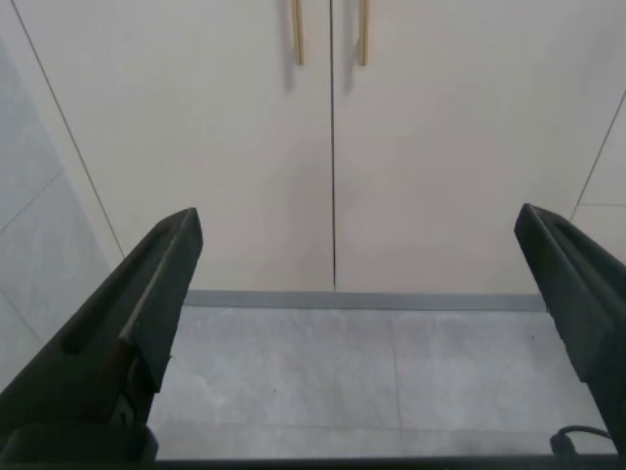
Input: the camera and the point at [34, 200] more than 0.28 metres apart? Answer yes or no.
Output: yes
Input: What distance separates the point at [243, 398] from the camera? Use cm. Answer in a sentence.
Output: The point at [243, 398] has a depth from the camera of 84.4 centimetres.
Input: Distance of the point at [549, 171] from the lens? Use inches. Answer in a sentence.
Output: In camera coordinates, the point at [549, 171] has a depth of 26.6 inches.
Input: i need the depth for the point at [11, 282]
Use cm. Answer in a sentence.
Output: The estimated depth of the point at [11, 282] from the camera is 60.5 centimetres.
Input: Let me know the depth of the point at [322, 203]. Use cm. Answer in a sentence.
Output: Measured from the camera, the point at [322, 203] is 74.6 centimetres away.
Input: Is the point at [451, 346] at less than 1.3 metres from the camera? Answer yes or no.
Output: yes
